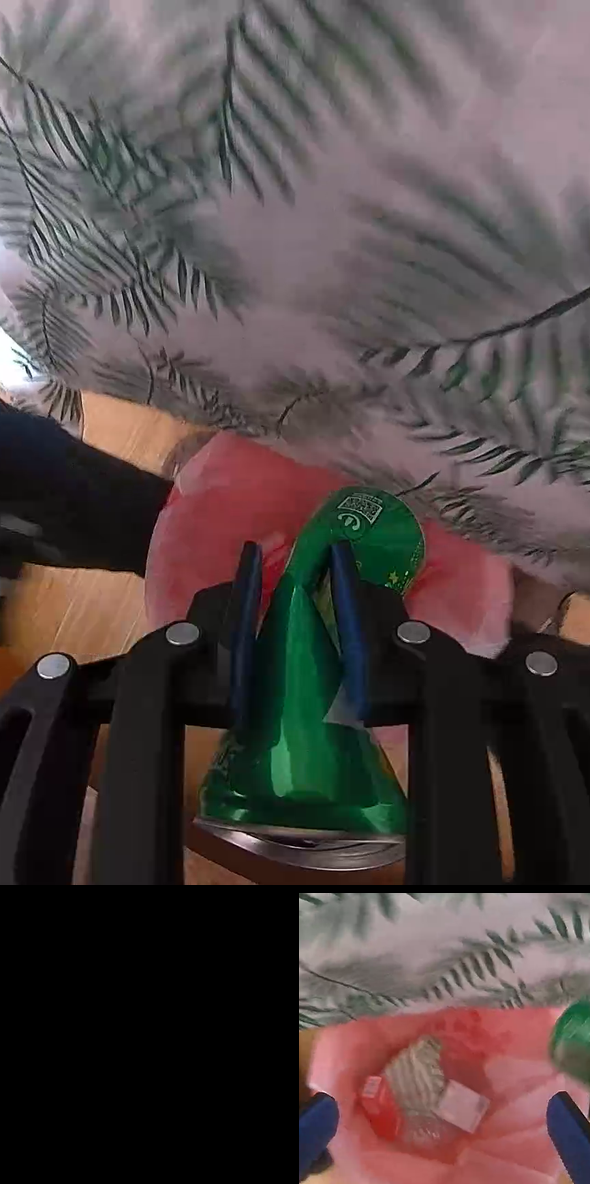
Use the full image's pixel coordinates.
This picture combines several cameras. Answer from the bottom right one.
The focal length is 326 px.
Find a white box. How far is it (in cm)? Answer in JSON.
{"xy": [463, 1105], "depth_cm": 54.2}
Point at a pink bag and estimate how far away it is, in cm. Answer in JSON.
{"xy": [505, 1177], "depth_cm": 35.1}
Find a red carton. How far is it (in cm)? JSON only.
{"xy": [381, 1108], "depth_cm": 47.3}
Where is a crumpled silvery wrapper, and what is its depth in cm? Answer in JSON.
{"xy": [418, 1066], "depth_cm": 52.1}
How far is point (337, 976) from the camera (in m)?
0.19
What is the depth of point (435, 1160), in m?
0.45
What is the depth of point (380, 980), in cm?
21.3
